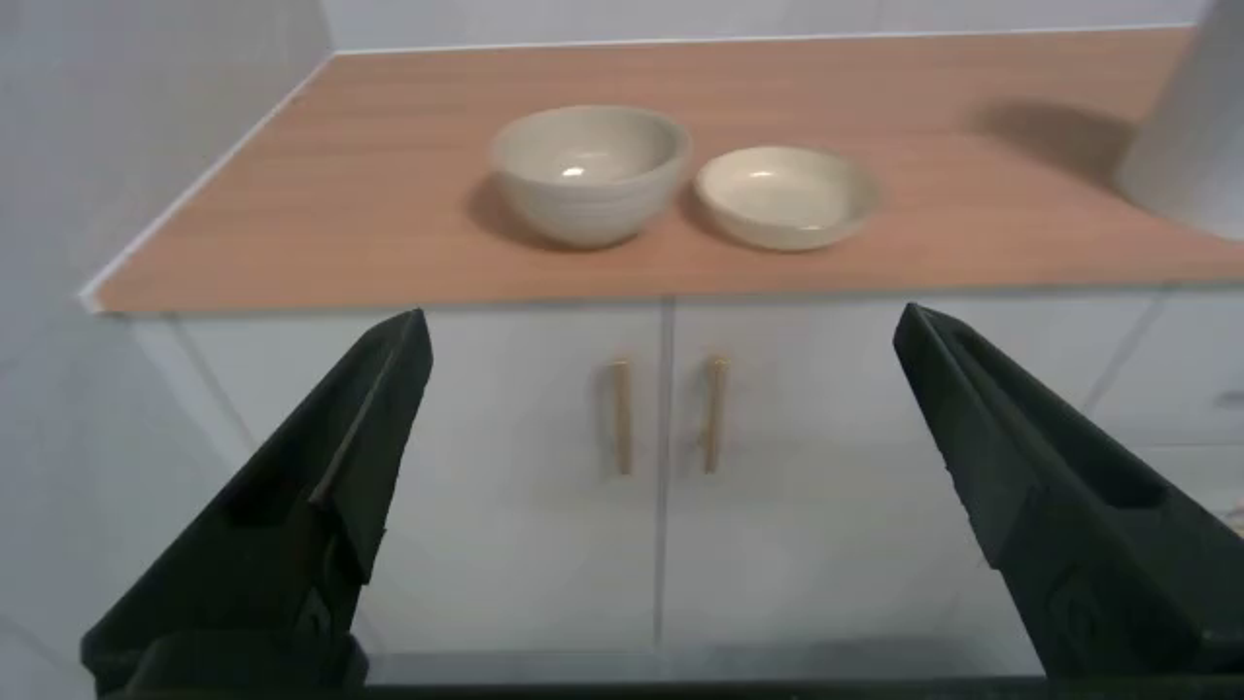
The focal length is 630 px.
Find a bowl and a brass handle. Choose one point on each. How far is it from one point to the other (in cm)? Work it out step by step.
Bowl: at (589, 162), depth ≈ 50.7 cm
Brass handle: at (720, 362), depth ≈ 50.1 cm
Difference in the image plane ≈ 19.2 cm
Depth difference = 50.7 − 50.1 = 0.6 cm
Straight-line distance = √(difference in the image plane² + depth difference²) = √(19.2² + 0.6²) = 19.2 cm
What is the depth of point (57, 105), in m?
0.41
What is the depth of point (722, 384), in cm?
51.4
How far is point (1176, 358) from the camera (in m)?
0.52
